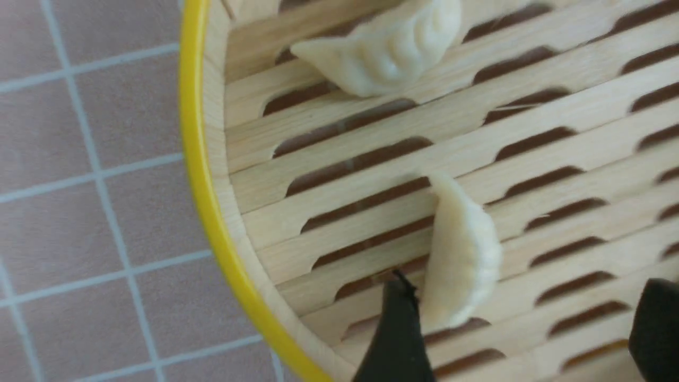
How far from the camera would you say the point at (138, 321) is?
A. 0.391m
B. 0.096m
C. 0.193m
C.

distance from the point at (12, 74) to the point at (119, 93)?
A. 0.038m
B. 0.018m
A.

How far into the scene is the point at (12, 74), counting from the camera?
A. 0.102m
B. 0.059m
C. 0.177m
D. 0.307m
C.

